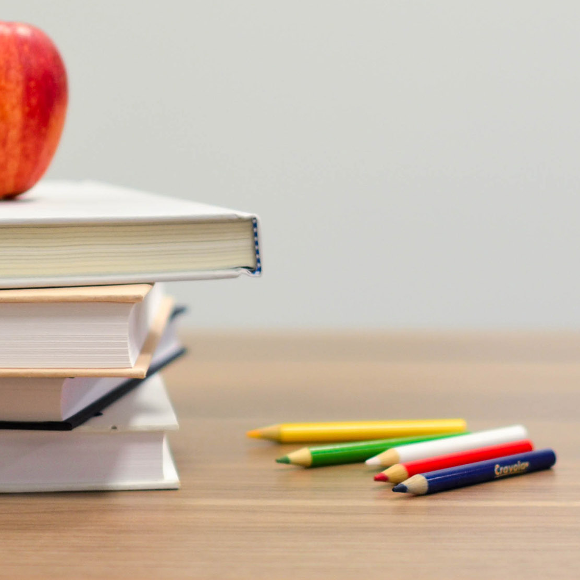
the green colored pencil at (352,450) width (real)	0.008 m
the colored pencil at (355,431) real width	0.008 m
the colored pencil at (355,431) length estimate	0.091 m
range to the top book cover	0.527 m
